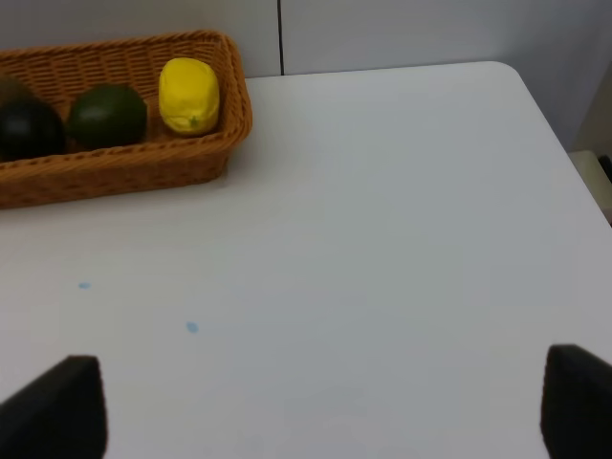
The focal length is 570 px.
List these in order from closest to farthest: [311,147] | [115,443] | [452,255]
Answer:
[115,443] → [452,255] → [311,147]

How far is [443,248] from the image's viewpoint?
0.497 meters

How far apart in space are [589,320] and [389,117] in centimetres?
29.2

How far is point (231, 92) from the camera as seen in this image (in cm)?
56.1

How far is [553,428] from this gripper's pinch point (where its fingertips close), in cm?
4.5

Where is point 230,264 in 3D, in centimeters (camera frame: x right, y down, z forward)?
(-6.3, 2.6, 49.0)

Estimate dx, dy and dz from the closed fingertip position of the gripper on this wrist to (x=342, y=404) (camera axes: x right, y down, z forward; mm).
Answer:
(22, 88, 283)

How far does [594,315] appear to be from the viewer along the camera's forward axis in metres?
0.447

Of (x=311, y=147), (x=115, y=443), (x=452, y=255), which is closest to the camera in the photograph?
(x=115, y=443)

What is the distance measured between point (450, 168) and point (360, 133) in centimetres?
10.4

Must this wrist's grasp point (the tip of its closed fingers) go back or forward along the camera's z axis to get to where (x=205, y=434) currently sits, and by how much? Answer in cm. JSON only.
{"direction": "forward", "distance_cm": 27.0}

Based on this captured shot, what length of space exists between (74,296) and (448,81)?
0.463 m

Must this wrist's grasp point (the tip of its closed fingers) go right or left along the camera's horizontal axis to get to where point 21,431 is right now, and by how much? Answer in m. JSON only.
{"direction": "left", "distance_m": 0.047}

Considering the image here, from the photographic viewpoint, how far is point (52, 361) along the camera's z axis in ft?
1.414

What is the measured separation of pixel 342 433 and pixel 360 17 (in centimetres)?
44.5

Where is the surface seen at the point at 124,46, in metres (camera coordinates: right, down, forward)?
(-0.186, -0.194, 0.603)

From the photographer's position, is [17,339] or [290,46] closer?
[17,339]

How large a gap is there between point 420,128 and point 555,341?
269 mm

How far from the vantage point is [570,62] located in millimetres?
710

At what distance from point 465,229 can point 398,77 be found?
0.246 metres

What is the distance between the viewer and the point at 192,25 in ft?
2.027

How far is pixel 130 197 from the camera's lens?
0.549m

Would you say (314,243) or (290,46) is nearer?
(314,243)

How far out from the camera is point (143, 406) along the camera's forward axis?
40.5cm

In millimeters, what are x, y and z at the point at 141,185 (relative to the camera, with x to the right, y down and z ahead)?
(-153, -45, 541)

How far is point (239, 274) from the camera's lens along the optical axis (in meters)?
0.483

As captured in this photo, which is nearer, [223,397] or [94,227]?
[223,397]
